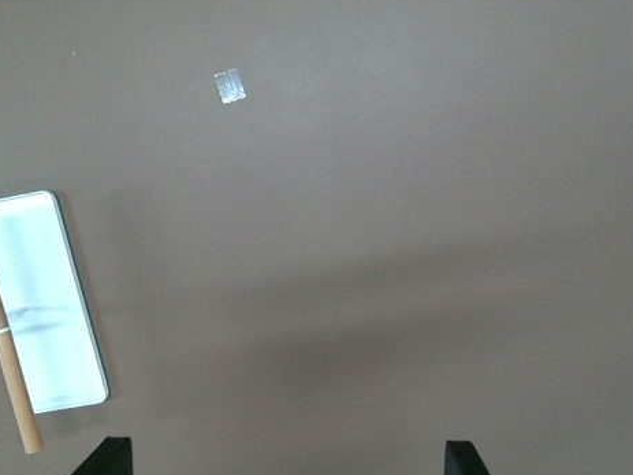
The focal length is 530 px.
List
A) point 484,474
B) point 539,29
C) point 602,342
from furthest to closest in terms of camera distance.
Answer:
point 602,342 > point 539,29 > point 484,474

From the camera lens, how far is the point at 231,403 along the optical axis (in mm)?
595

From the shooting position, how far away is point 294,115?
1.791ft

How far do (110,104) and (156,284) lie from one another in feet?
0.635

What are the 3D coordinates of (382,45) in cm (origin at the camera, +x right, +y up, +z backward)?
(6.6, 19.1, -53.2)

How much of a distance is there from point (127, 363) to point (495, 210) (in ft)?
1.429

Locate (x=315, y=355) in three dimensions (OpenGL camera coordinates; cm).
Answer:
(-0.2, -13.0, -58.3)

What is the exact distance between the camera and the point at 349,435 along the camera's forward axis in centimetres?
59.5

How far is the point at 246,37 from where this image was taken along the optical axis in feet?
1.761

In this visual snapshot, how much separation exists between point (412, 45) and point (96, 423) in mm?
540

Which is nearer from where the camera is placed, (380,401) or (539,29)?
(539,29)

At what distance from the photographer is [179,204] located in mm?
564

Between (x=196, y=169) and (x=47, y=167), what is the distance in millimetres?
160

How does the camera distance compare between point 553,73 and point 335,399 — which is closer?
point 553,73

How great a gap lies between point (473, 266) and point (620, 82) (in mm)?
234

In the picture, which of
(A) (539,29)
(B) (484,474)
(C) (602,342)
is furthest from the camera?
(C) (602,342)

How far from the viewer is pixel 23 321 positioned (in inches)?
22.98

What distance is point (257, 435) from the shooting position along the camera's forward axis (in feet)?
1.967

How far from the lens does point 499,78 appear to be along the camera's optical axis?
20.95 inches

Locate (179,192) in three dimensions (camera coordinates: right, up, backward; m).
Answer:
(-0.144, 0.047, -0.563)

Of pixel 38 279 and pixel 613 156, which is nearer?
pixel 613 156

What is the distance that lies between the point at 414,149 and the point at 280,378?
28.7 cm

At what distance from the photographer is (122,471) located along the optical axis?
0.144m
